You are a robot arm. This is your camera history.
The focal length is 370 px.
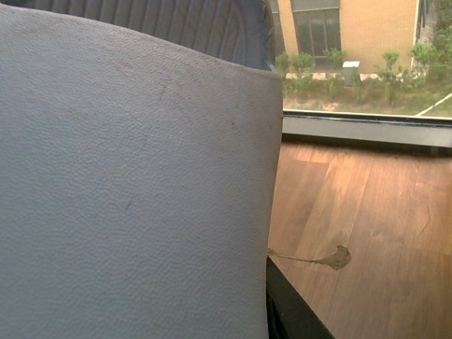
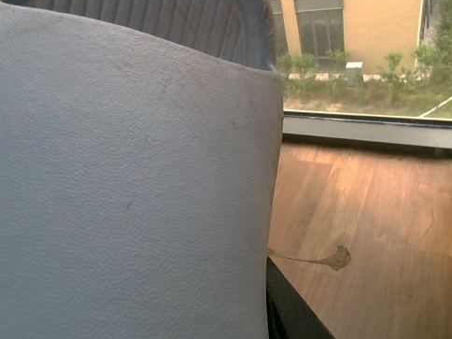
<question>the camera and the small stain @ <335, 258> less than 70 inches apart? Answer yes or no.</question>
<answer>Yes</answer>
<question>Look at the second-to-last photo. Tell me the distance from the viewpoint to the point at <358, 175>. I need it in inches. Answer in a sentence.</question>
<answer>The point at <358, 175> is at a depth of 35.8 inches.</answer>
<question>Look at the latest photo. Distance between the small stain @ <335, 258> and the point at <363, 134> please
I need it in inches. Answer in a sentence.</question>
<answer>Measured point to point, the small stain @ <335, 258> and the point at <363, 134> are 15.4 inches apart.</answer>
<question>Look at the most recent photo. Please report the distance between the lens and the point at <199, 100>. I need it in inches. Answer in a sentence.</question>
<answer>The range from the camera to the point at <199, 100> is 2.8 inches.</answer>
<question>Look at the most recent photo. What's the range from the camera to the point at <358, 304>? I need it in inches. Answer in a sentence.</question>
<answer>The point at <358, 304> has a depth from the camera of 26.2 inches.</answer>
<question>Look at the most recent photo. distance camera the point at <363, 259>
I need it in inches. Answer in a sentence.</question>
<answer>Relative to the camera, the point at <363, 259> sits at a depth of 28.8 inches.</answer>
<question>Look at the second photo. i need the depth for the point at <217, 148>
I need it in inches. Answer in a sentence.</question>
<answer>The point at <217, 148> is at a depth of 2.8 inches.</answer>
